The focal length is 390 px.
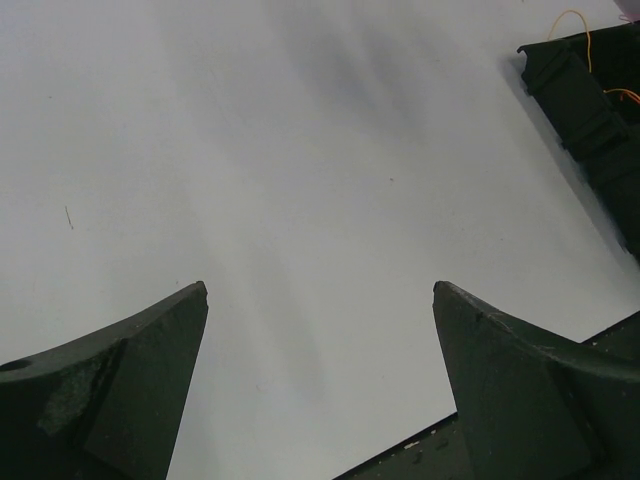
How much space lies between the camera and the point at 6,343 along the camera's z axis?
12.82 inches

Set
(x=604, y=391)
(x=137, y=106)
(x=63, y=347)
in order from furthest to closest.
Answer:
(x=137, y=106), (x=63, y=347), (x=604, y=391)

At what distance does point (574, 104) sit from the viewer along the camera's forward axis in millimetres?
477

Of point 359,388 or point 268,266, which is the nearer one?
point 359,388

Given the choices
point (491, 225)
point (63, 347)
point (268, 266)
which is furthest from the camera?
point (491, 225)

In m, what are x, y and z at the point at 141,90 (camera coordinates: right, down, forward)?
(-0.201, -0.169, 0.429)

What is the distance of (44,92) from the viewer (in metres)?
0.408

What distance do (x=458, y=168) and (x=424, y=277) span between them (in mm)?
149

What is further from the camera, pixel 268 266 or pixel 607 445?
pixel 268 266

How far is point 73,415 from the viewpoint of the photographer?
7.1cm

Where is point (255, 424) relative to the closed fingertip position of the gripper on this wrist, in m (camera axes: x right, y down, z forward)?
(-0.057, 0.140, 0.189)

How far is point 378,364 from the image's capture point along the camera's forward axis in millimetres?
375

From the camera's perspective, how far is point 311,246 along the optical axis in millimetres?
403

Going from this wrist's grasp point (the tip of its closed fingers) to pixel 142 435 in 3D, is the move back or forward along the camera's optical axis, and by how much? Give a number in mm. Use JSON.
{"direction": "back", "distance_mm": 52}

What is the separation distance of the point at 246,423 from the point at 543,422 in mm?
309

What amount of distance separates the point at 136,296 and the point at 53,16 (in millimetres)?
346

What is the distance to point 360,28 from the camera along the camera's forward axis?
0.518 m

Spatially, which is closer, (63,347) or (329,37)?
(63,347)

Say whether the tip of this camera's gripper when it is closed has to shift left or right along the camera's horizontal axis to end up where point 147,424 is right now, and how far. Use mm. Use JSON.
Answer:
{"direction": "left", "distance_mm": 43}

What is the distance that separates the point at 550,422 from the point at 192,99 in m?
0.454

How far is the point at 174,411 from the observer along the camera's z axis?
11.8 cm

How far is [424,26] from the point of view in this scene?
0.541 meters

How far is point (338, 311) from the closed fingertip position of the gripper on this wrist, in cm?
24.1

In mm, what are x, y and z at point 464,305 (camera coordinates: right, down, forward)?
(43, 19, 118)

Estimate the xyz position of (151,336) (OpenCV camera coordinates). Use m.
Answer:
(-0.045, 0.024, 0.102)

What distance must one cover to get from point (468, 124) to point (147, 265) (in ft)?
1.350

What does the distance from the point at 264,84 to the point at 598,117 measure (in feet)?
1.289
